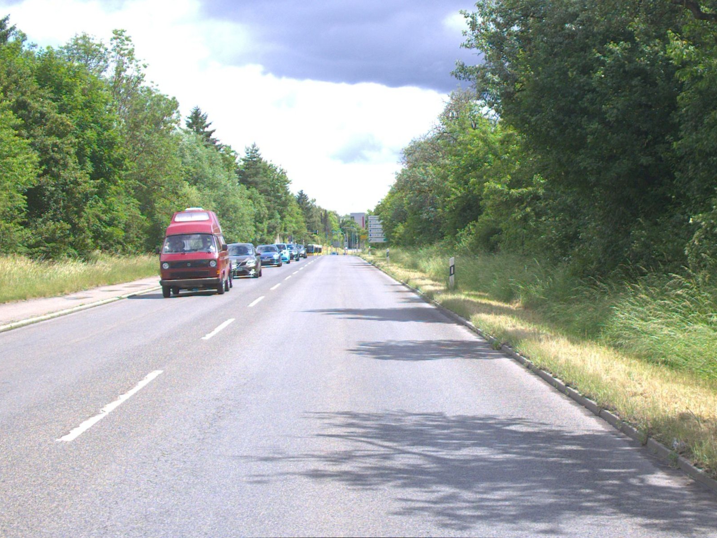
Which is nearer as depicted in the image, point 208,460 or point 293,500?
point 293,500

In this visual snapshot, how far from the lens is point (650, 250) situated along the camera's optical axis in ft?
97.7

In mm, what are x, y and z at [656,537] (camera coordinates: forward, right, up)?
(7988, 1551, -1389)

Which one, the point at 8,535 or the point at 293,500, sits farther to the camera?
the point at 293,500

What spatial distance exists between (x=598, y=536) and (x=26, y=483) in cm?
360

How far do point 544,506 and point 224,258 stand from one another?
1427 inches

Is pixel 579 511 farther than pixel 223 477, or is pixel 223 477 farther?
pixel 223 477

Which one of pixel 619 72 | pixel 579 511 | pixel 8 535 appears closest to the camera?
pixel 8 535

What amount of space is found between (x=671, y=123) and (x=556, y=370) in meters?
12.6

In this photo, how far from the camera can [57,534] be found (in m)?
7.89

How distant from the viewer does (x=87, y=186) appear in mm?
64714

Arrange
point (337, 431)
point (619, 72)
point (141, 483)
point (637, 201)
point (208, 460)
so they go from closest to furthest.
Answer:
point (141, 483) < point (208, 460) < point (337, 431) < point (619, 72) < point (637, 201)

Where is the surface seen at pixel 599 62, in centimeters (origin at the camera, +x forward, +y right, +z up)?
(2976, 467, 397)

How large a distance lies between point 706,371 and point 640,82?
44.7ft

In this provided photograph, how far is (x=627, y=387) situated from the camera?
45.8 feet

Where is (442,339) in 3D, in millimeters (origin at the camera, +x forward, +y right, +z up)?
(23839, 1294, -1084)

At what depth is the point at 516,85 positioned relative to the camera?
31.3 meters

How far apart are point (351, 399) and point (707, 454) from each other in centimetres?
523

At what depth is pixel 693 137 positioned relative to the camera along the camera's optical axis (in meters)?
27.6

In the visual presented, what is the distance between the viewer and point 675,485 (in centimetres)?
980

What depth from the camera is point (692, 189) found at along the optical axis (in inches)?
1137

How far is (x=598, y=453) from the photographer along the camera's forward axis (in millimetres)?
11151

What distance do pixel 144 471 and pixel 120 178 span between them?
62817mm
